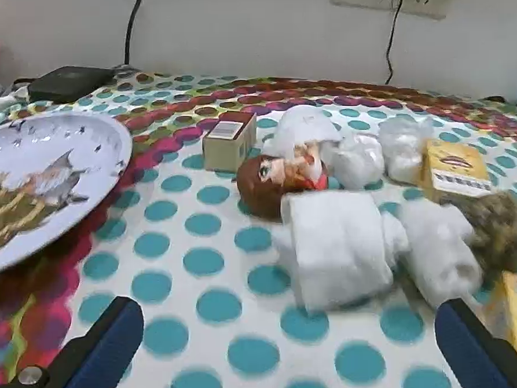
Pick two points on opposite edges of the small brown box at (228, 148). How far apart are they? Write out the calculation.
Actual size ≈ 4.5 cm
Endpoints: (226, 172), (231, 120)
Size in the image = sqrt((231 - 226)^2 + (172 - 120)^2) = 52 px
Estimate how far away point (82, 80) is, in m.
0.44
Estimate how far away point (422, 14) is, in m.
0.44
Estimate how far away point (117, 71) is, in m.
0.49
